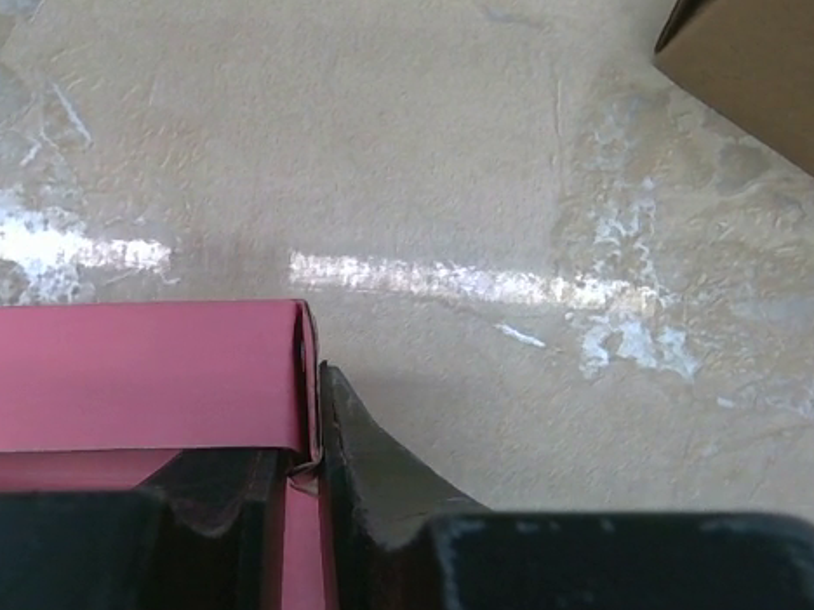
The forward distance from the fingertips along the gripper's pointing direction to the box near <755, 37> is 5.8 cm.
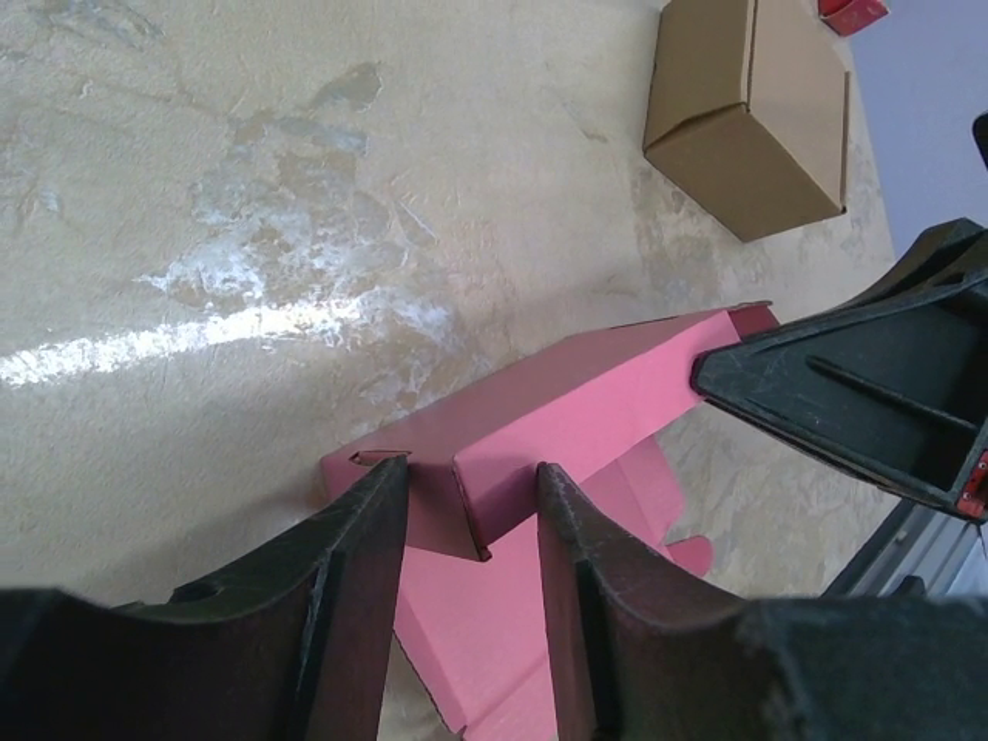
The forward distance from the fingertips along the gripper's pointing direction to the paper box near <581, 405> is 2.2 cm.
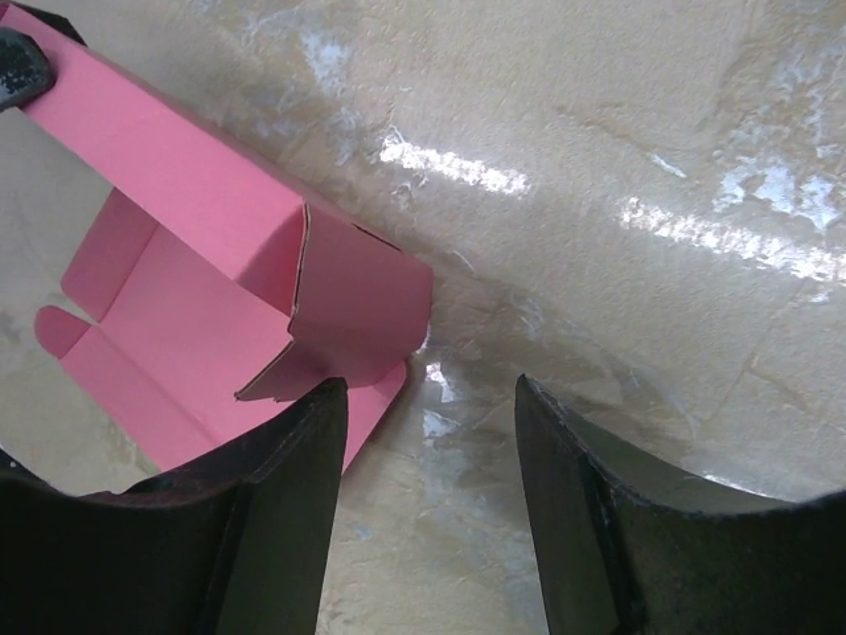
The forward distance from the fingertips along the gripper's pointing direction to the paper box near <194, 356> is 5.2 cm.
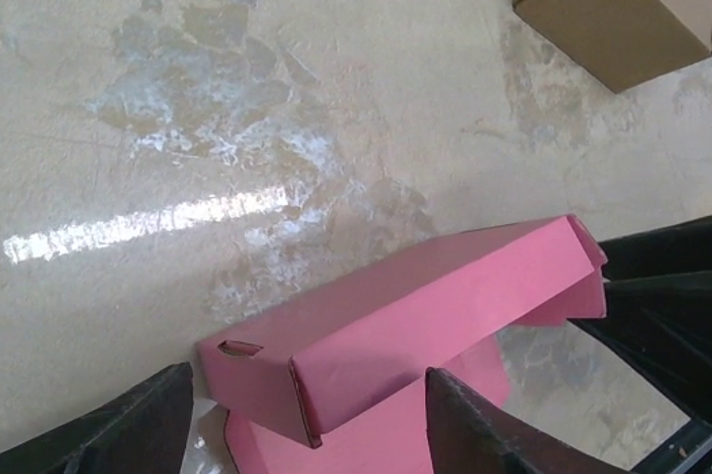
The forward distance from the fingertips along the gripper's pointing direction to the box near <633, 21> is 23.4 cm.
